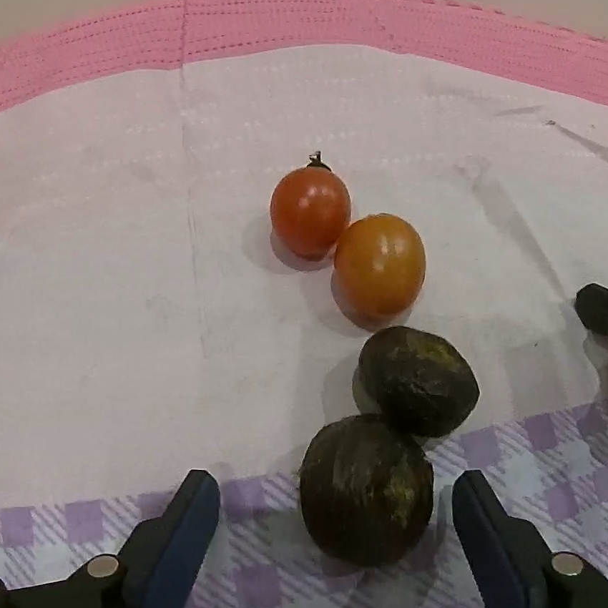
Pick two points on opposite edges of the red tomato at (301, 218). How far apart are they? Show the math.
Actual span ~ 3.0 cm
Endpoints: (276, 238), (345, 185)
Apparent span = sqrt((345 - 276)**2 + (238 - 185)**2) = 87 px
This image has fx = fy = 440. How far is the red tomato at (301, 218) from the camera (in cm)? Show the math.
Distance = focal length * actual span / apparent span = 440 * 3.0 / 87 = 15.2 cm
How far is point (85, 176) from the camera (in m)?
0.168
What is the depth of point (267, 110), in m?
0.198
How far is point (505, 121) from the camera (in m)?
0.217
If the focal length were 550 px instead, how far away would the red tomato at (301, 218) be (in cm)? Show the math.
Distance = focal length * actual span / apparent span = 550 * 3.0 / 87 = 19.0 cm
